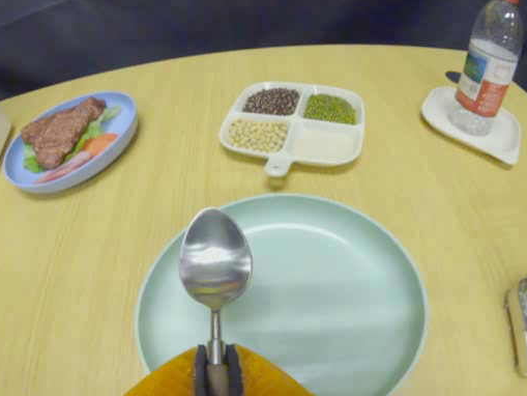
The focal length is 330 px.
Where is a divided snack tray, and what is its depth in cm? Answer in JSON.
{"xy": [324, 143], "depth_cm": 33.9}
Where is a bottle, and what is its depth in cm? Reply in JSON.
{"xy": [494, 81], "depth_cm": 25.4}
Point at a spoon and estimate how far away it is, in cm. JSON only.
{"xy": [213, 252], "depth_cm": 16.5}
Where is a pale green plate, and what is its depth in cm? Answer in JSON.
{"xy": [328, 314], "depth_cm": 21.3}
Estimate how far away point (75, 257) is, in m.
0.280
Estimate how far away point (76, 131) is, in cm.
39.0
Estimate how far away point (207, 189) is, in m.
0.325
